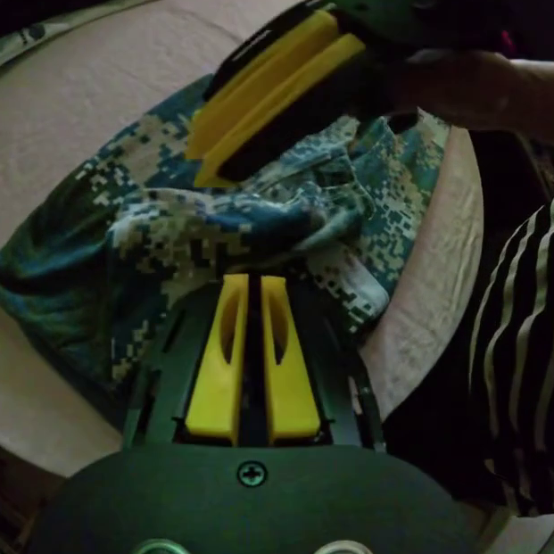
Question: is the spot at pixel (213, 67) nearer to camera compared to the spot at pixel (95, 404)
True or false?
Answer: False

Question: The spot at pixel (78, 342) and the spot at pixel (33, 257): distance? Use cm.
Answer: Approximately 5.8 cm

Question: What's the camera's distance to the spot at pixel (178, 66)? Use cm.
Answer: Approximately 15.6 cm

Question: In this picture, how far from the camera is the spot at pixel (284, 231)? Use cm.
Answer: Approximately 14.3 cm

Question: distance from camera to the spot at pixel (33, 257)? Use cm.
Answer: Approximately 10.1 cm

